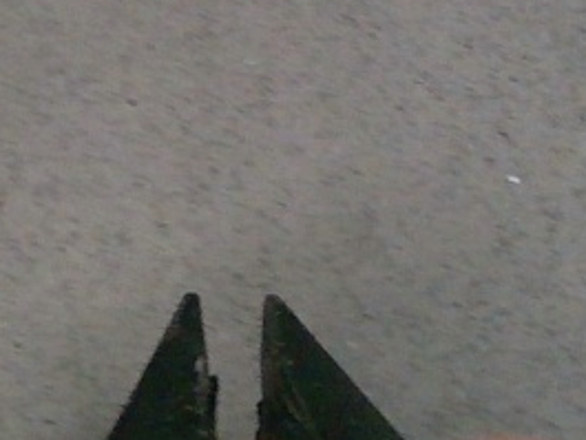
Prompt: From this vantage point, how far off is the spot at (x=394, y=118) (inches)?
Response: ~12 in

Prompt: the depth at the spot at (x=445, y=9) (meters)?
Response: ~0.34 m

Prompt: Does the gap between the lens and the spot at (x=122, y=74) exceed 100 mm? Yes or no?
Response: yes

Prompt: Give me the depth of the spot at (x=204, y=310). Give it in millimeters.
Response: ~278 mm

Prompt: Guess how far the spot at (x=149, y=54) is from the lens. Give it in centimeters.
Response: ~33 cm

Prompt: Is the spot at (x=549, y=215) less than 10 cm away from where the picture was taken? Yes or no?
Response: no

